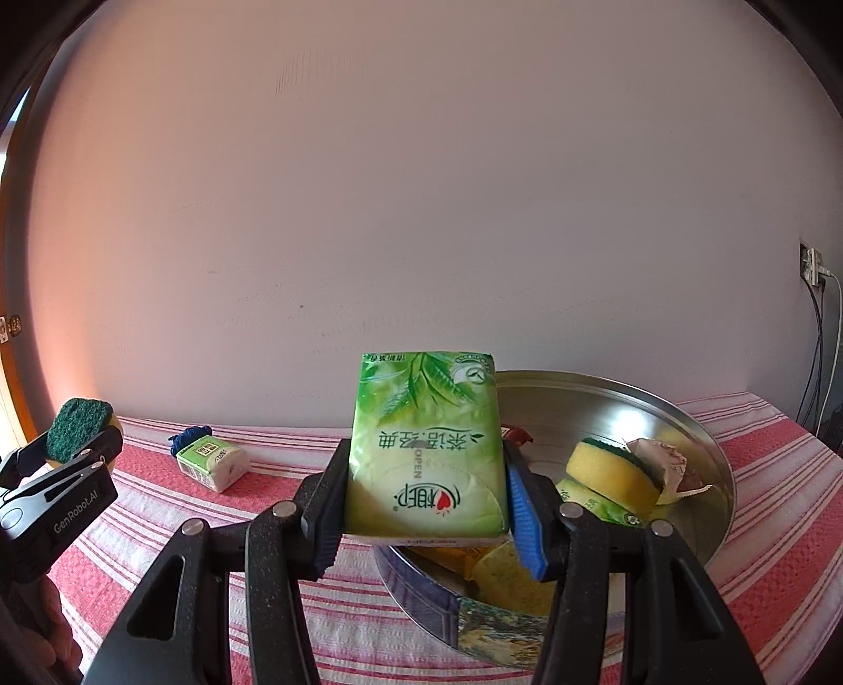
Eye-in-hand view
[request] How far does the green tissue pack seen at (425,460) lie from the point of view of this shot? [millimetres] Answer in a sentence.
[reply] Along the camera's viewing axis, the green tissue pack seen at (425,460) is 100mm out.
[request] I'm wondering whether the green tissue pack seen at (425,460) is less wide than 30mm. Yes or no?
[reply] no
